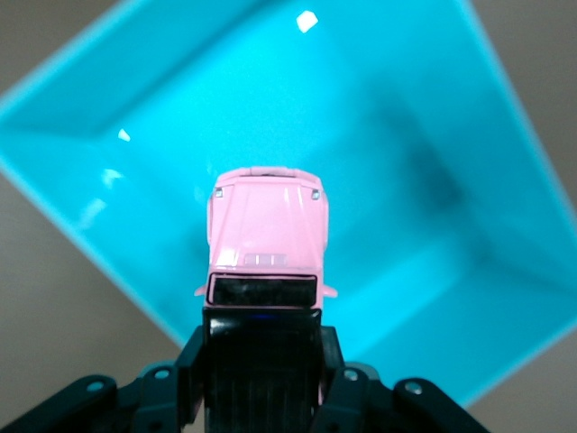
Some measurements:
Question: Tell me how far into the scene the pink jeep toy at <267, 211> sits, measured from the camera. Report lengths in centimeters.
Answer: Approximately 14.3cm

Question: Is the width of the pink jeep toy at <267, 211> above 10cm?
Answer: No

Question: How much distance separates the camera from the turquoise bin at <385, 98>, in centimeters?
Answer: Approximately 28.9cm

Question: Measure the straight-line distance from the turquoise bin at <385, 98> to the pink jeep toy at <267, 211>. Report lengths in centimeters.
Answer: Approximately 19.6cm

